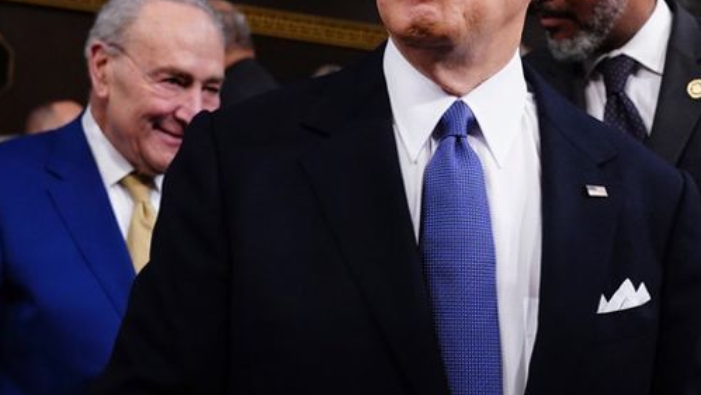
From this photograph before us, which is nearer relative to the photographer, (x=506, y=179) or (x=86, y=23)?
(x=506, y=179)

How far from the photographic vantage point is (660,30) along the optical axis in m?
2.01

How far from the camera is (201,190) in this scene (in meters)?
1.28

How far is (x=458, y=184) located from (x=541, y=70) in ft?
3.10

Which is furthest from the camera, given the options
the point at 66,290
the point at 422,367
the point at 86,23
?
the point at 86,23

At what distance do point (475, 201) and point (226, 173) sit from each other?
295 millimetres

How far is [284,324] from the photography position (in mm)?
1219

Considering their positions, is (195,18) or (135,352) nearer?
(135,352)

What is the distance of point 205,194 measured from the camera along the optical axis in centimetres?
127

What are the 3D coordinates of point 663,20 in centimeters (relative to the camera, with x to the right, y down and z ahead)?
(61, -34, 203)

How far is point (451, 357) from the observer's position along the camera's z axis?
4.06ft

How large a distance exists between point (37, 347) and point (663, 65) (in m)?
1.23

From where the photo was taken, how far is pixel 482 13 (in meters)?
1.32

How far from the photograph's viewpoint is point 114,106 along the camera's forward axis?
2254 mm

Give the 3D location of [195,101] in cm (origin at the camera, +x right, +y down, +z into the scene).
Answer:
(-32, -20, 226)

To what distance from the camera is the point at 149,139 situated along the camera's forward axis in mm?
2212

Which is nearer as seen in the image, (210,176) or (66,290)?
(210,176)

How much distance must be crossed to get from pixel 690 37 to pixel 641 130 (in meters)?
0.21

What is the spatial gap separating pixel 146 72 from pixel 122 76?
0.16 feet

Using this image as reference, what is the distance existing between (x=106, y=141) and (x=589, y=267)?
1.27m

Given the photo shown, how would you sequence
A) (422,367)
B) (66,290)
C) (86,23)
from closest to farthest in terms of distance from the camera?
(422,367) → (66,290) → (86,23)

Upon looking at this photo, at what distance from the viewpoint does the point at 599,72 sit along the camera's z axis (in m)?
2.05

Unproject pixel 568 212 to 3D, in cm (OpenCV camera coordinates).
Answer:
(27, 2, 131)
